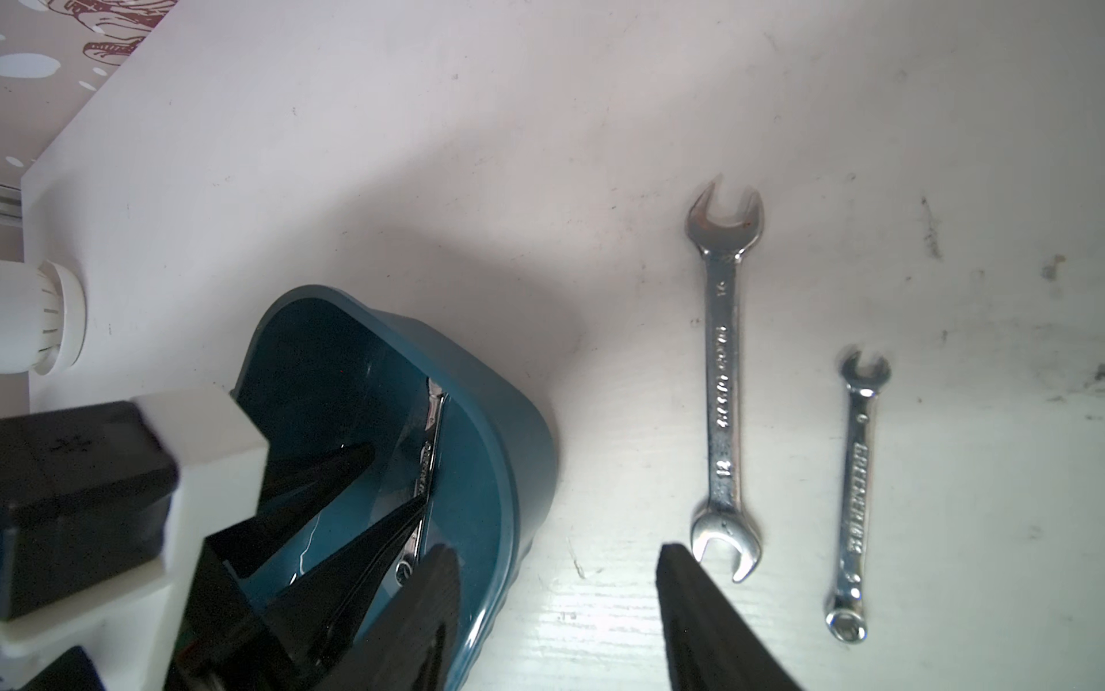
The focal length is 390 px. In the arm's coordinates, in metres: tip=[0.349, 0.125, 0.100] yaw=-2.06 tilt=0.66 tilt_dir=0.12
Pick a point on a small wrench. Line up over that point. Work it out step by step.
Small wrench: pixel (846, 620)
Spot straight below the gripper: (637, 472)
Gap right in the picture ≈ 0.077 m
Gap up in the picture ≈ -0.043 m
Picture right, in the arm's axes = (cos(yaw), sin(yaw)) = (cos(-2.06), sin(-2.06)) = (-0.470, -0.883)
Picture up, in the arm's axes = (-sin(yaw), cos(yaw)) = (0.883, -0.470)
Move = gap right × picture right + gap up × picture up = 0.077 × (-0.470, -0.883) + (-0.043) × (0.883, -0.470) = (-0.074, -0.048) m
New position = tip + move = (0.349, 0.125) + (-0.074, -0.048) = (0.275, 0.077) m
Distance to move = √((-0.074)² + (-0.048)²) = 0.088 m
Already lined up (within 0.02 m)? 0.088 ≥ 0.02, so no
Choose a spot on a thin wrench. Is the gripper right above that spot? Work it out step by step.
Thin wrench: pixel (427, 459)
Spot straight below the gripper: (637, 472)
Gap right in the picture ≈ -0.113 m
Gap up in the picture ≈ -0.003 m
Picture right, in the arm's axes = (cos(yaw), sin(yaw)) = (cos(-2.06), sin(-2.06)) = (-0.470, -0.883)
Picture up, in the arm's axes = (-sin(yaw), cos(yaw)) = (0.883, -0.470)
Move = gap right × picture right + gap up × picture up = -0.113 × (-0.470, -0.883) + (-0.003) × (0.883, -0.470) = (0.050, 0.101) m
New position = tip + move = (0.349, 0.125) + (0.050, 0.101) = (0.399, 0.226) m
Distance to move = √(0.050² + 0.101²) = 0.113 m
Lined up (within 0.02 m)? 0.113 ≥ 0.02, so no
